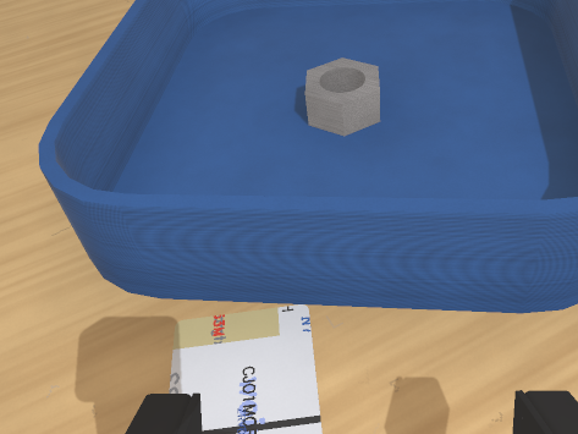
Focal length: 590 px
Input: Is the gap between the camera and the card seen at (253, 410) smaller than 0.5 m? True or false?
Output: True.
Input: How far away does the bin seen at (456, 120) sit from the point where this was shot (m)?
Output: About 0.307 m.
Input: Guess how far the nut seen at (347, 105) is from the lens. [m]
Output: About 0.296 m.
Input: Looking at this photo, what's the depth of the spot at pixel (15, 301) (m)?
Output: About 0.260 m.
Input: closer one? the spot at pixel (147, 84) / the spot at pixel (114, 401)
Output: The spot at pixel (114, 401).
Input: How far does the spot at pixel (318, 78) lie from the point of view of this shot (m)?
Output: About 0.313 m.
Input: The spot at pixel (336, 182) and the spot at pixel (97, 328): which of them is farther from the lens?
Output: The spot at pixel (336, 182).
